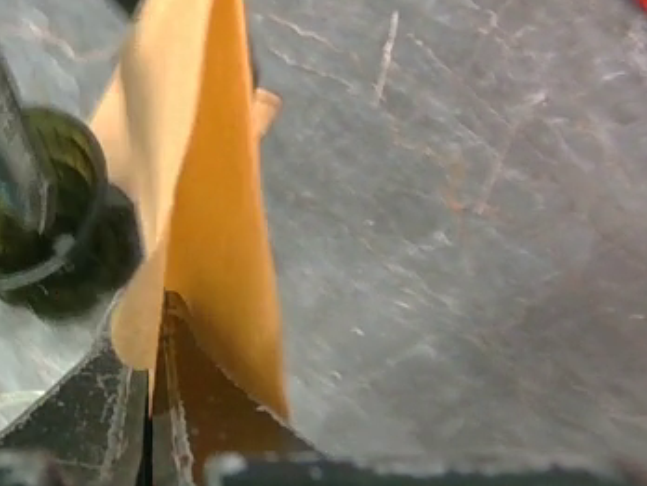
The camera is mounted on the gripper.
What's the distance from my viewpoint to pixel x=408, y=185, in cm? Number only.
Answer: 47.0
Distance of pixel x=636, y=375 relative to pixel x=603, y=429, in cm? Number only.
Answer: 3.1
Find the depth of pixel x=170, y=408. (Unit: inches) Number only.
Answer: 3.5
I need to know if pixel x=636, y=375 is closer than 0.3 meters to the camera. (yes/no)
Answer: no
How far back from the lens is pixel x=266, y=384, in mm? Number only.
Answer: 132
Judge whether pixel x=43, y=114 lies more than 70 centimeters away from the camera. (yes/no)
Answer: no
